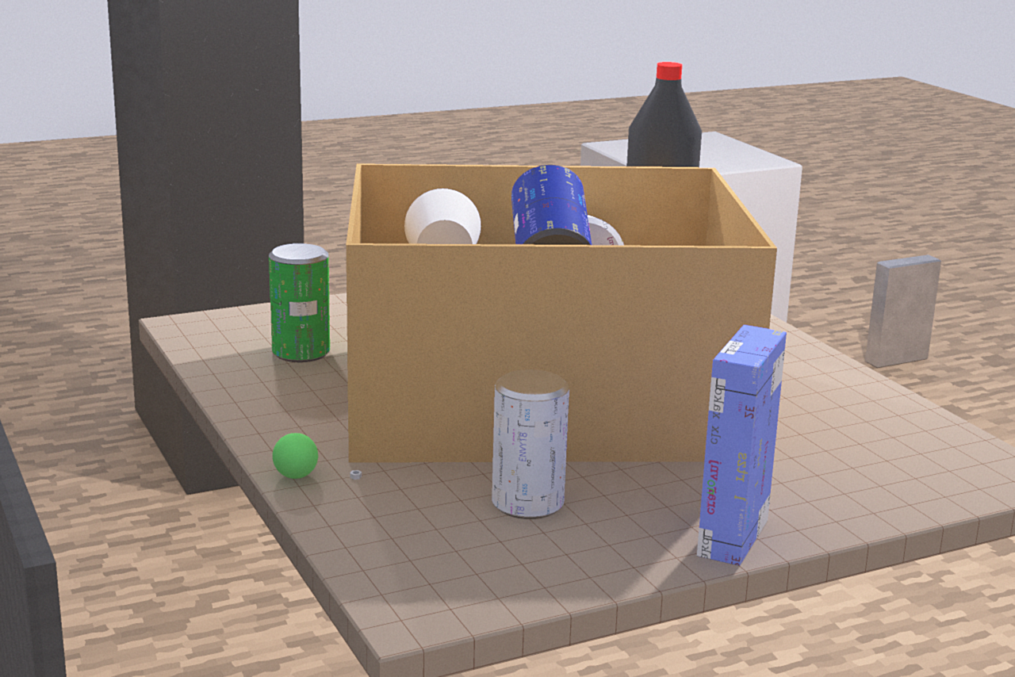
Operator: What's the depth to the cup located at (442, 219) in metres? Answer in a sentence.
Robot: The distance from the camera to the cup located at (442, 219) is 1.51 meters.
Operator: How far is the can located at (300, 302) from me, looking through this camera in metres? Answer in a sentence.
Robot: The depth of the can located at (300, 302) is 1.64 meters.
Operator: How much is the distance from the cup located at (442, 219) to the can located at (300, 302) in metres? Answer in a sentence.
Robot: Measured in 3D, the distance from the cup located at (442, 219) to the can located at (300, 302) is 0.23 meters.
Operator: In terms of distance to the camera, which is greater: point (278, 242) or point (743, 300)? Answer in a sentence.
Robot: Measured from the camera, the farther of point (278, 242) and point (743, 300) is point (278, 242).
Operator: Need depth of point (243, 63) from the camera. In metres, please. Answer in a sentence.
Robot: The range from the camera to point (243, 63) is 2.77 meters.
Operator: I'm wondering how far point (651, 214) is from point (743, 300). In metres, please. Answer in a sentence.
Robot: The distance of point (743, 300) from point (651, 214) is about 0.30 meters.
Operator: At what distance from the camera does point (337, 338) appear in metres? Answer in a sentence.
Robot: The distance from the camera to point (337, 338) is 1.74 meters.
